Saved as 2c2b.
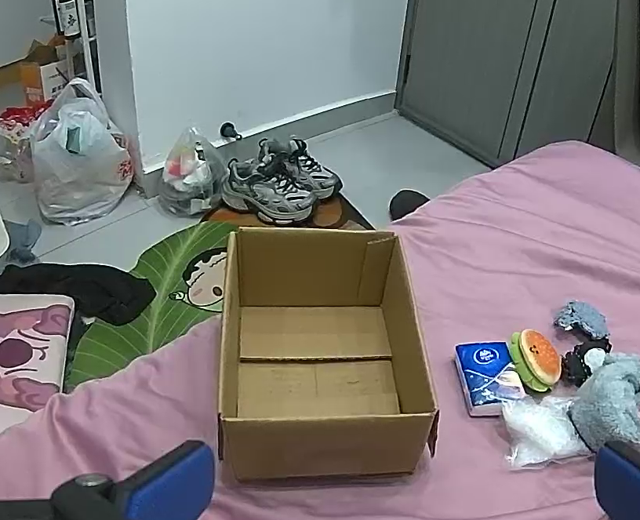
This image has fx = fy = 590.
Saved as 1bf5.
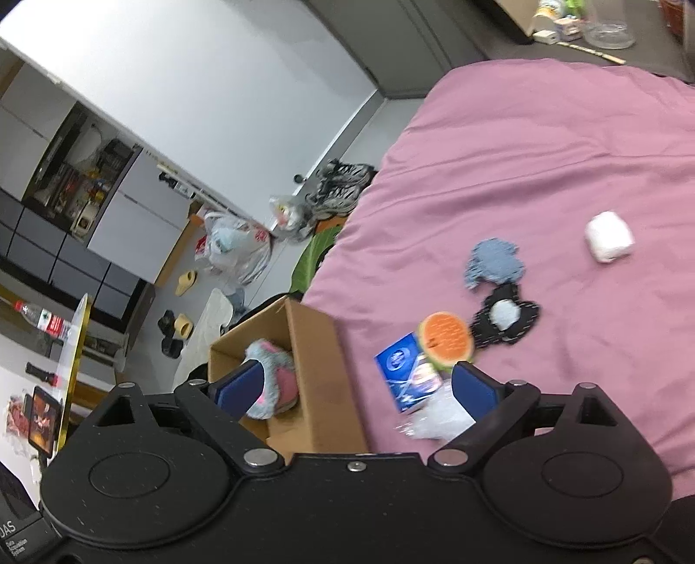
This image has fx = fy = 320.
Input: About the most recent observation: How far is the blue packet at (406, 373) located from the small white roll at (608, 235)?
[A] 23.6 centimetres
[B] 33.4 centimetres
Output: A
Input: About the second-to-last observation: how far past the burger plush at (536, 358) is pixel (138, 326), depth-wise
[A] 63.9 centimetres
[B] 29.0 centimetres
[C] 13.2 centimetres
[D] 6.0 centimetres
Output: A
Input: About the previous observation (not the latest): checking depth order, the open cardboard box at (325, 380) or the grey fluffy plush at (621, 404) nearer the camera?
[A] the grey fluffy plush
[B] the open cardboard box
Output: A
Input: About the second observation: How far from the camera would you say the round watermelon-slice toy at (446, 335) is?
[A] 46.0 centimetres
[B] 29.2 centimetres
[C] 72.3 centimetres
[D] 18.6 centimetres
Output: B
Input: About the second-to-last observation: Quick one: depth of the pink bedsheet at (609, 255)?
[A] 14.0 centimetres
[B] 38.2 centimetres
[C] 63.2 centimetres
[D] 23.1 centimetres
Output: C
